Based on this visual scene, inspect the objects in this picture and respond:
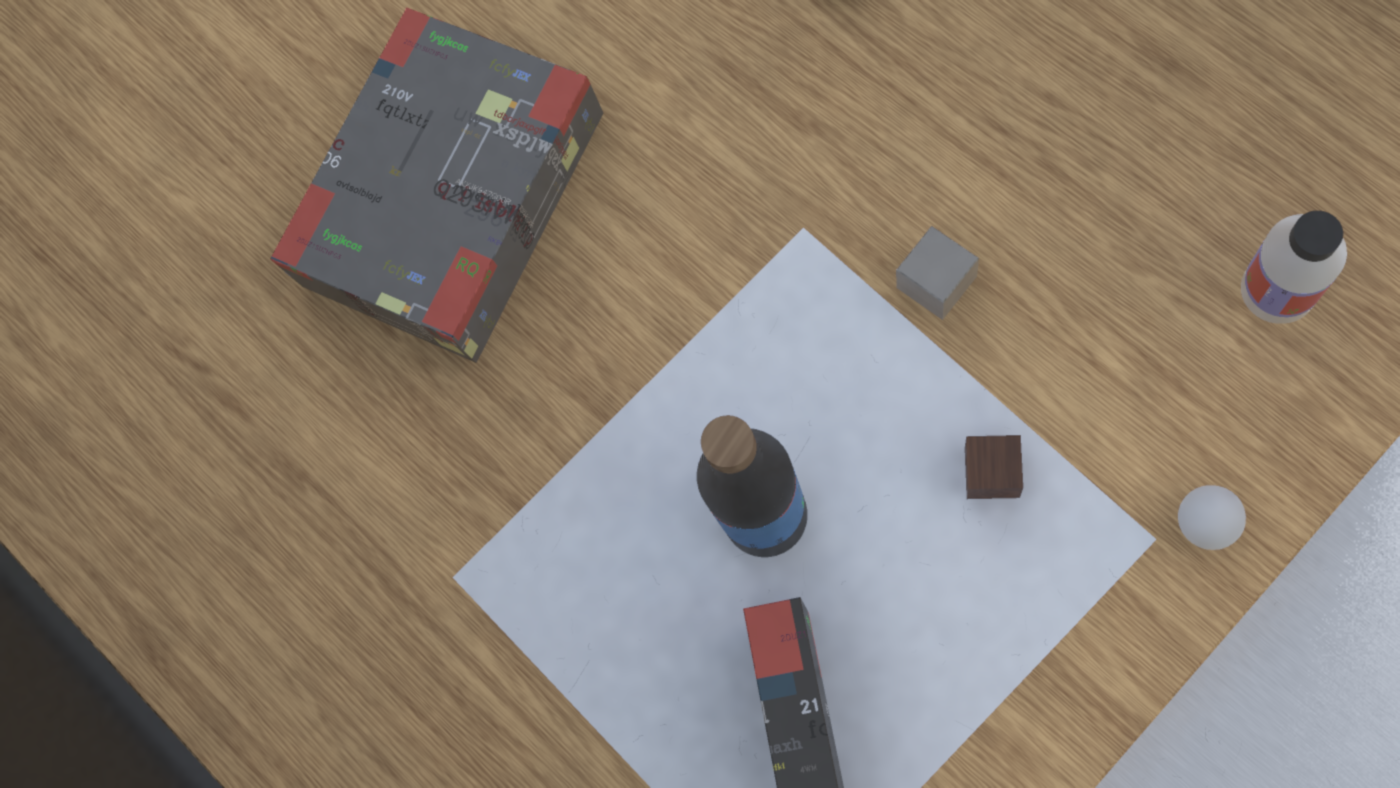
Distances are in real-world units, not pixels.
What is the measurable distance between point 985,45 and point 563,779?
2.023 feet

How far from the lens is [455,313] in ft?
3.58

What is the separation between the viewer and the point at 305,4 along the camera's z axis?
1247mm

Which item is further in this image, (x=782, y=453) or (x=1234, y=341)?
(x=1234, y=341)

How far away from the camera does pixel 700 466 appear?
0.95 m

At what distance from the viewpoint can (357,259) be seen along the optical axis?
1112 millimetres

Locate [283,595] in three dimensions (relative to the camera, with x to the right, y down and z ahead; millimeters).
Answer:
(-302, 146, 1122)

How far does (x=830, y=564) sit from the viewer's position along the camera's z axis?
3.524 ft

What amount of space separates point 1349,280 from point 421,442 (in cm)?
67.0

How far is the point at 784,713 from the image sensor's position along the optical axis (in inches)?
38.16

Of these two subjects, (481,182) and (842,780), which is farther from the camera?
(481,182)

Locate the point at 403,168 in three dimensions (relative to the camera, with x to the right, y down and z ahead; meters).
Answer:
(-0.216, -0.164, 1.126)

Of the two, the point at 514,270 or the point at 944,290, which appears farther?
the point at 514,270

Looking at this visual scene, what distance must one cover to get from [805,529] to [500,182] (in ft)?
1.08

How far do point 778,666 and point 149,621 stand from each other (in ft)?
1.57

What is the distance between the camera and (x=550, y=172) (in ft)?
3.72

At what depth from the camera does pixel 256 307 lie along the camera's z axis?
1.18m

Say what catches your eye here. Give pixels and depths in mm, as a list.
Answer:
- block [937,272]: 1076 mm
- bottle [1294,267]: 995 mm
